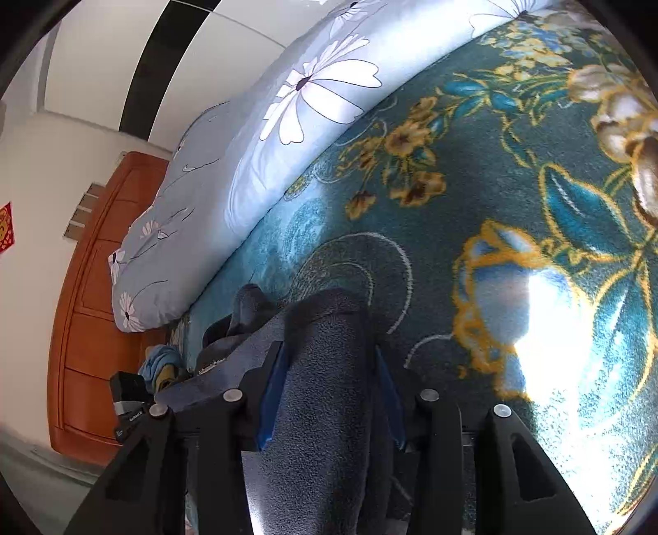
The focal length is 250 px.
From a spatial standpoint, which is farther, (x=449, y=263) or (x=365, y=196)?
(x=365, y=196)

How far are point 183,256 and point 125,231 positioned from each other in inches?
30.26

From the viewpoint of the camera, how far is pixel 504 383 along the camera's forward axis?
8.6cm

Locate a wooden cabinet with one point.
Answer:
(86, 309)

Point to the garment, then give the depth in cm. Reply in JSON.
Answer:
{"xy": [325, 391], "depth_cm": 10.9}

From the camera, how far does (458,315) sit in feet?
0.375

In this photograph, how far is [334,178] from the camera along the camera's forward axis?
234 mm

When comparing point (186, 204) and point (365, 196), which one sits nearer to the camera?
point (365, 196)

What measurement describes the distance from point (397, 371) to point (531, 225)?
0.310 ft

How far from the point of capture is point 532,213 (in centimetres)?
9.1

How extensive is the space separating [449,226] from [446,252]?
0.016 m

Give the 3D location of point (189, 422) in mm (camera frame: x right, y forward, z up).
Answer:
(-48, 69, -49)

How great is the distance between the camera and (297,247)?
25.1 centimetres

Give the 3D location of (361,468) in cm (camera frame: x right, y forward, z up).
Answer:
(1.5, 9.1, -8.3)

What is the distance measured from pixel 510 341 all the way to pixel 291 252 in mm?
215

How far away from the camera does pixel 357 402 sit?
4.21 inches

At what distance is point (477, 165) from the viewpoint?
120 mm

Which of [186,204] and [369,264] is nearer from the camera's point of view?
[369,264]

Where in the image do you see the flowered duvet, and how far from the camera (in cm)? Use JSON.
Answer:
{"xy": [255, 165], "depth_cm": 28.3}

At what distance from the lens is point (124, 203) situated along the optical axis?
994 mm
